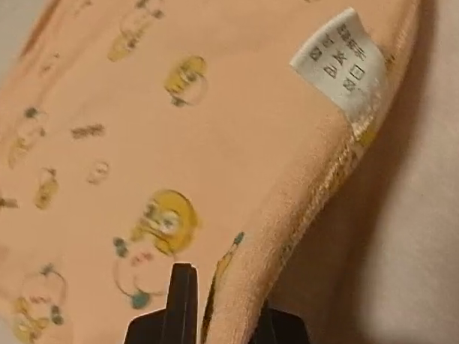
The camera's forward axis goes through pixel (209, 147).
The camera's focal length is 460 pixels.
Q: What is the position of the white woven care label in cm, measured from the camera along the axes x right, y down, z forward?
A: (3.2, -2.2, 10.5)
